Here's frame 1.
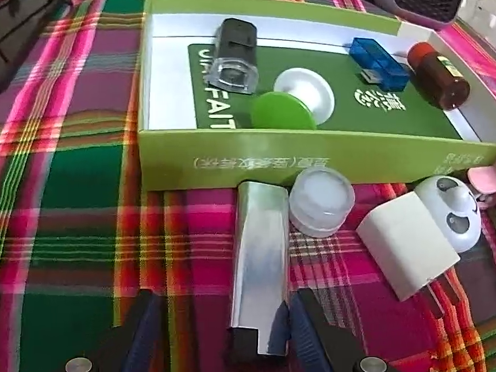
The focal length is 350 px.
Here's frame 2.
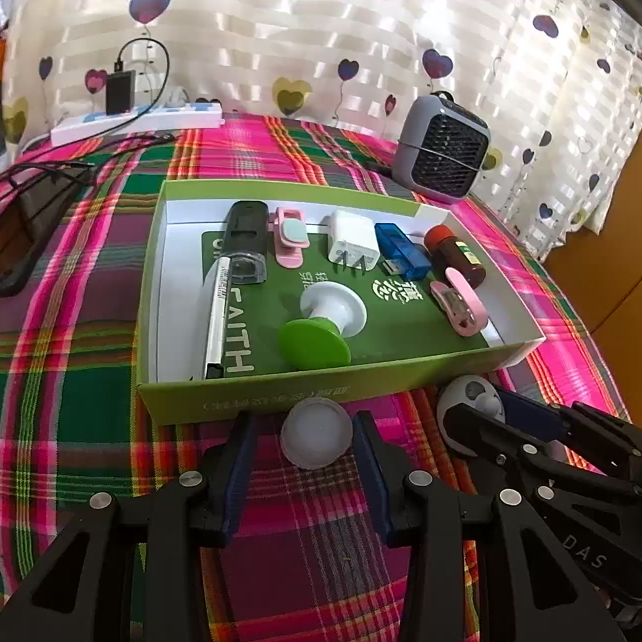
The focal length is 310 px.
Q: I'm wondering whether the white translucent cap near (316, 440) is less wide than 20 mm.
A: No.
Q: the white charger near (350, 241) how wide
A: Around 34 mm across.
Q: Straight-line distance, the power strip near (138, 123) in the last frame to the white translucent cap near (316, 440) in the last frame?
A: Estimated: 433 mm.
